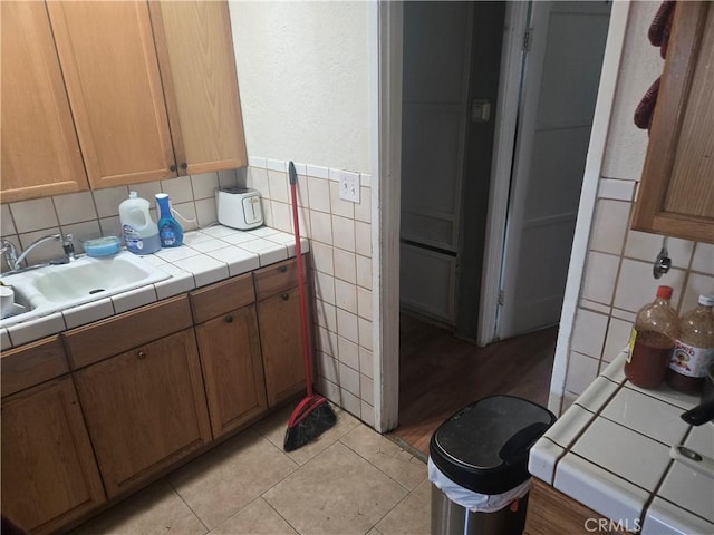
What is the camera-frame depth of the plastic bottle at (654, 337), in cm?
98.3
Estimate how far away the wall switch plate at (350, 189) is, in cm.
174.4
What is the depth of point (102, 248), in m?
1.812
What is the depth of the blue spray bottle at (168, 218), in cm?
193.6
